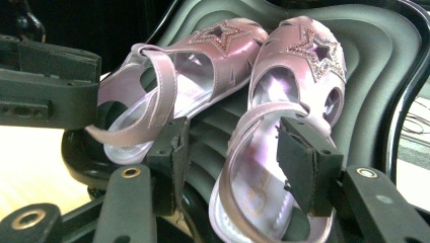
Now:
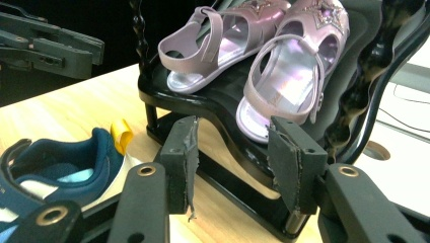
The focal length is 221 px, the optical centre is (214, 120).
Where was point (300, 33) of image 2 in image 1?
[292, 83]
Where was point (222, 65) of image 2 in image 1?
[181, 118]
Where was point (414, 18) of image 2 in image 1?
[410, 47]
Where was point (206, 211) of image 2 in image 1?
out of view
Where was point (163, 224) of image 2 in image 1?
on the gripper
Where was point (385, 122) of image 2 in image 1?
hidden
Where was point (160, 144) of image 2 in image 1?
hidden
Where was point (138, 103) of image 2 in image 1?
hidden
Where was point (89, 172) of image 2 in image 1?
out of view
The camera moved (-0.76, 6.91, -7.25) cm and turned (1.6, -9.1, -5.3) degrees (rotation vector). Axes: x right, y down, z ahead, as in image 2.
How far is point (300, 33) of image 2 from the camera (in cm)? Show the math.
Match in image 1: (292, 83)
Lens distortion: small
With the camera's turn undone = (292, 83) rotated by (-1.6, 9.1, 5.3) degrees = (337, 96)
Parallax in y = 96 - 33 = 63 px
Pixels from centre = 96 - 120 = -24 px
Depth = (focal length * move down - pixels from centre * move ahead) / parallax = (221 * 6.91 - (-24) * (-7.25)) / 63 = (1527.11 - 174) / 63 = 1353.11 / 63 = 21.5 cm
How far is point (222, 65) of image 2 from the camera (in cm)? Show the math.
Match in image 1: (181, 118)
Lens distortion: small
With the camera's turn undone = (181, 118) rotated by (-1.6, 9.1, 5.3) degrees = (216, 123)
Parallax in y = 123 - 65 = 58 px
Pixels from centre = 123 - 120 = 3 px
Depth = (focal length * move down - pixels from centre * move ahead) / parallax = (221 * 6.91 - 3 * (-7.25)) / 58 = (1527.11 - (-21.75)) / 58 = 1548.86 / 58 = 26.7 cm
